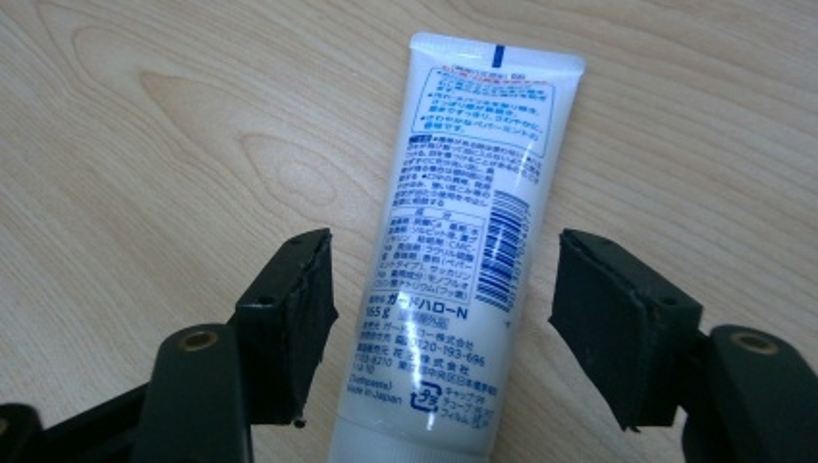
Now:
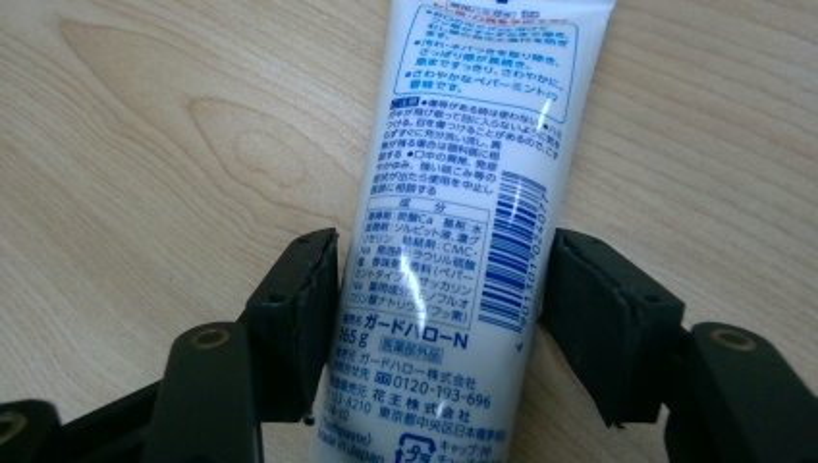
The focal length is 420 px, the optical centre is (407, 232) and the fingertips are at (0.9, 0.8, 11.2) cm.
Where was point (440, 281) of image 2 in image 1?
[446, 269]
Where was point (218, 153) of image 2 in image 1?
[263, 177]
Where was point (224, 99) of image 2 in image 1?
[271, 135]
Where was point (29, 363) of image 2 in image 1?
[91, 347]
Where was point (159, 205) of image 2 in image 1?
[211, 218]
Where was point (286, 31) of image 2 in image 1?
[323, 84]
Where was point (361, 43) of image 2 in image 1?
[384, 95]
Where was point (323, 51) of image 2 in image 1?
[352, 100]
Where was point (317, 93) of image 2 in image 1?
[347, 133]
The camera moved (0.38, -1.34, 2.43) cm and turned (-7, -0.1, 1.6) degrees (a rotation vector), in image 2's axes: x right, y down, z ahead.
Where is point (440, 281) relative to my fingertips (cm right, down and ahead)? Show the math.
Match in image 1: (446, 269)
Lens distortion: small
With the camera's turn undone = (446, 269) rotated by (7, 0.1, -1.6) degrees = (447, 216)
Disparity in y = 216 - 281 = -65 px
Pixels from centre = 216 - 232 = -16 px
Depth = (focal length * move down - pixels from centre * move ahead) / disparity = (420 * (-1.34) - (-16) * 2.43) / (-65) = (-562.8 - (-38.88)) / (-65) = -523.92 / (-65) = 8.1 cm
Right of the camera = (x - centre x) * depth / focal length = (440 - 407) * 8.1 / 420 = 0.6 cm
Down from the camera = (y - centre y) * depth / focal length = (281 - 232) * 8.1 / 420 = 0.9 cm
From the fingertips = (right, down, depth) - fingertips = (0.6, 0.9, 8.1) - (0.9, 0.8, 11.2) = (-0.3, 0.1, -3.1) cm
Would closing now pinch that exact spot? maybe
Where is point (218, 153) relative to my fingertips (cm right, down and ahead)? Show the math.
Match in image 1: (263, 177)
Lens distortion: small
With the camera's turn undone = (263, 177) rotated by (7, 0.1, -1.6) degrees = (258, 128)
Disparity in x = 258 - 218 = 40 px
Pixels from centre = 258 - 407 = -149 px
Depth = (focal length * move right - pixels from centre * move ahead) / disparity = (420 * 0.38 - (-149) * 2.43) / 40 = (159.6 - (-362.07)) / 40 = 521.67 / 40 = 13.0 cm
Right of the camera = (x - centre x) * depth / focal length = (218 - 407) * 13.0 / 420 = -5.8 cm
Down from the camera = (y - centre y) * depth / focal length = (153 - 232) * 13.0 / 420 = -2.4 cm
From the fingertips = (right, down, depth) - fingertips = (-5.8, -2.4, 13.0) - (0.9, 0.8, 11.2) = (-6.7, -3.2, 1.8) cm
Would closing now pinch that exact spot? no
